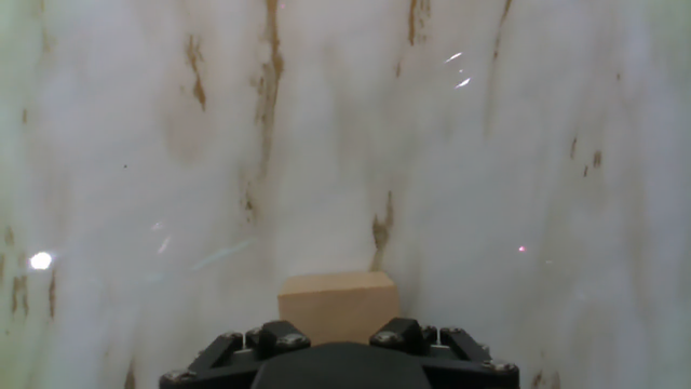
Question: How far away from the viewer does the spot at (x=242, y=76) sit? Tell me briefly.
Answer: About 11.7 inches from the camera.

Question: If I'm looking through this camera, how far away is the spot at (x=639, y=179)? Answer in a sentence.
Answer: It's about 11.9 inches away.

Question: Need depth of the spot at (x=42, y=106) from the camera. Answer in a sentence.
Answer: Its depth is about 11.5 inches.

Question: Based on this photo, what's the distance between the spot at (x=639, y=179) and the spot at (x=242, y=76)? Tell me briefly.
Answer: ~10.0 inches

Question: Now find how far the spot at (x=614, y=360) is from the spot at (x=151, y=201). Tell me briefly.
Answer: roughly 11.7 inches

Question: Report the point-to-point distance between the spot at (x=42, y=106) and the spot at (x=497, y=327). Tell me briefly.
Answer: 12.0 inches or so.

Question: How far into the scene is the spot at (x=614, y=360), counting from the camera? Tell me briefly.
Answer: 11.8 inches, roughly.

